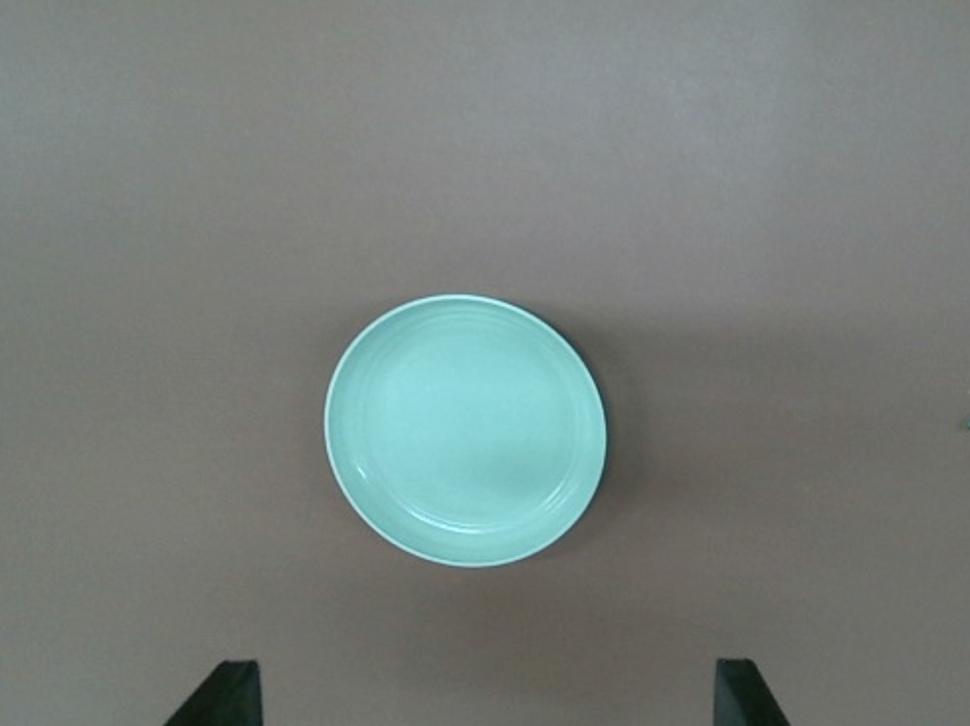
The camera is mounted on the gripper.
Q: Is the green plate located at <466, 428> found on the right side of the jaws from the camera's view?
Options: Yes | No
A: No
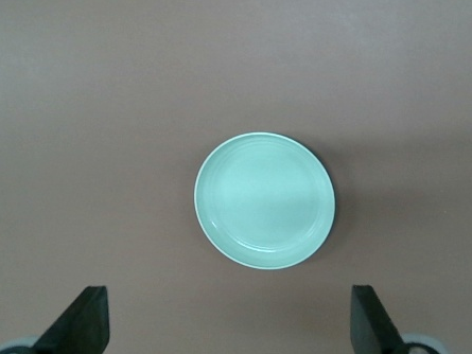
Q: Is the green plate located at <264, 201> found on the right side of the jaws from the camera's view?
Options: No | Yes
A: Yes
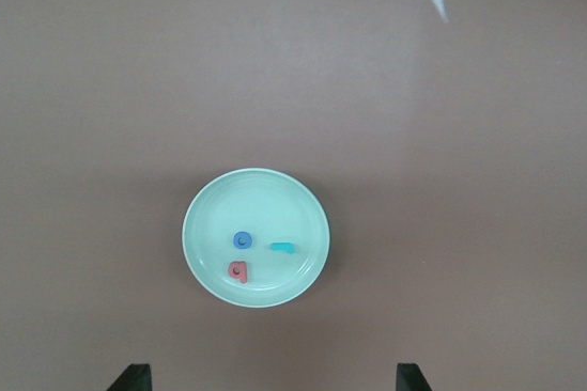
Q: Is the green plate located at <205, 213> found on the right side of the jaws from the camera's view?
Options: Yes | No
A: No
